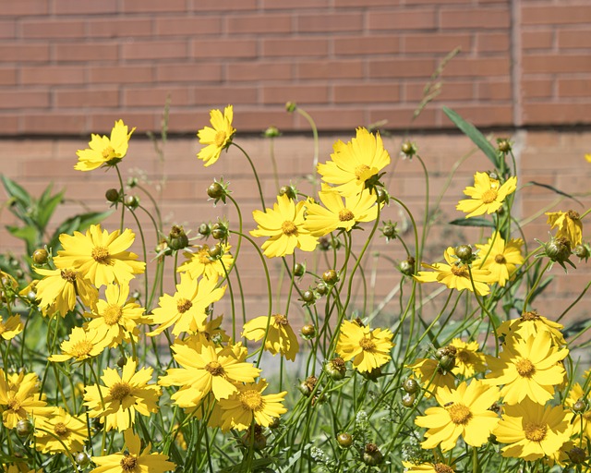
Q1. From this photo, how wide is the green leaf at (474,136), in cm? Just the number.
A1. 1.0

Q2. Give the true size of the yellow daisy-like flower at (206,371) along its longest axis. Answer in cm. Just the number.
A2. 6.0

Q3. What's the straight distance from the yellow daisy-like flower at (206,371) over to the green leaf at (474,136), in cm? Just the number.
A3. 42.3

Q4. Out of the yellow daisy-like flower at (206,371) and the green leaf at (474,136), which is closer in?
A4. yellow daisy-like flower

